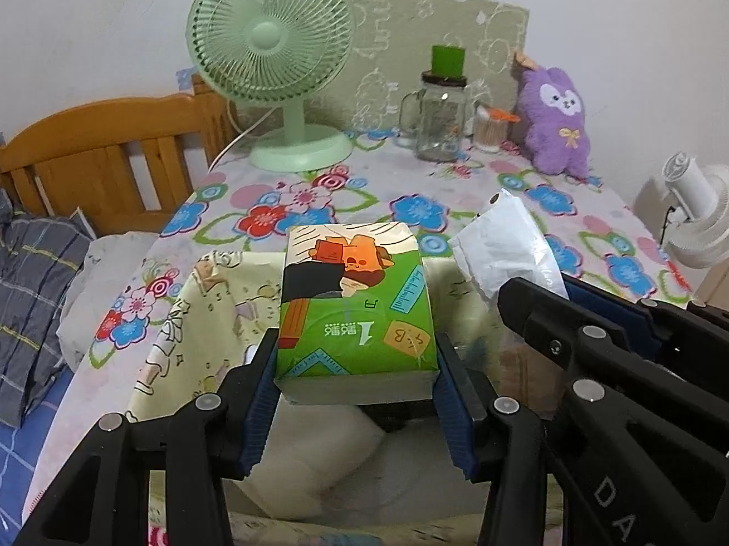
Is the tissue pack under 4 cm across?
No
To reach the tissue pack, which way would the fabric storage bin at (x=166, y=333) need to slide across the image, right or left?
right
